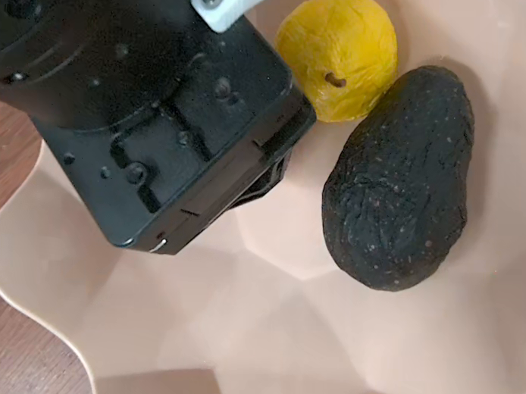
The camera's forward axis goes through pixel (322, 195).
Input: Estimate where the avocado is relative to the camera in 3D, returning x, y, z in cm with axes x right, y down, z forward.
Output: (3.7, -0.1, 19.7)
